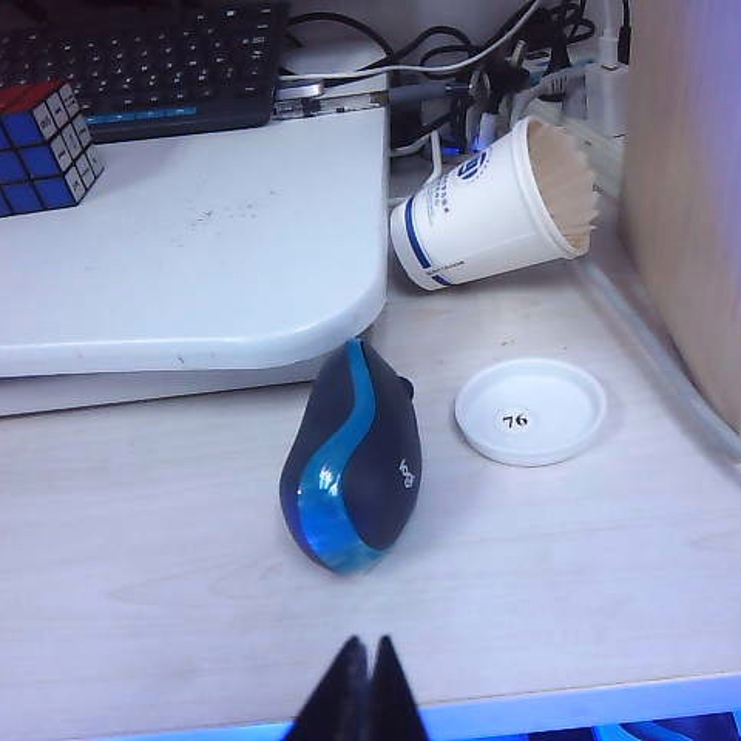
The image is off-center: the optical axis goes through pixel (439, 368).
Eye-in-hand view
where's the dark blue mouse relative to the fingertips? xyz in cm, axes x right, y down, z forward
(-2.1, 0.1, 13.9)
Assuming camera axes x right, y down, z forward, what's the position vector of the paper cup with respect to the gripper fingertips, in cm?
(3.0, -11.1, 26.0)
